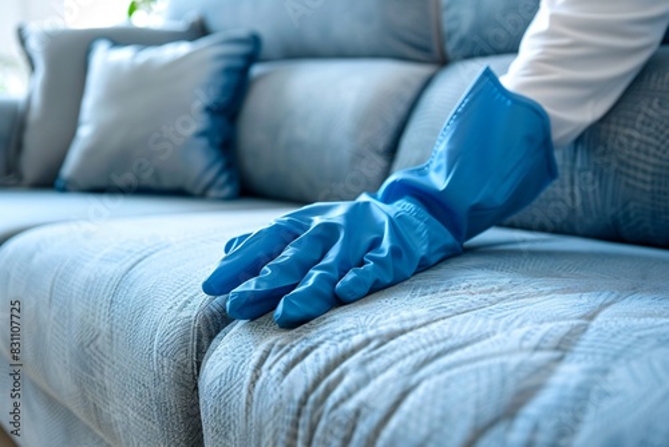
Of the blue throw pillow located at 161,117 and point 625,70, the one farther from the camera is the blue throw pillow located at 161,117.
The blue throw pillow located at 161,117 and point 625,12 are 1.03 meters apart.
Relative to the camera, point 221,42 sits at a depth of 2.57 meters.
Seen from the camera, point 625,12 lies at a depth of 1.84 meters.
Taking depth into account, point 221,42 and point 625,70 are 0.96 meters apart.
